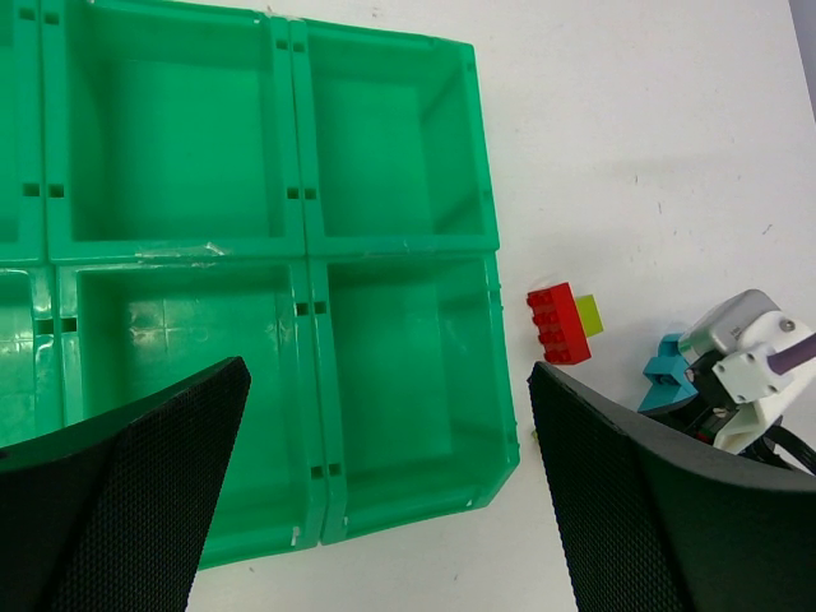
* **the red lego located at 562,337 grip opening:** 1.4 inches
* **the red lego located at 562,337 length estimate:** 2.4 inches
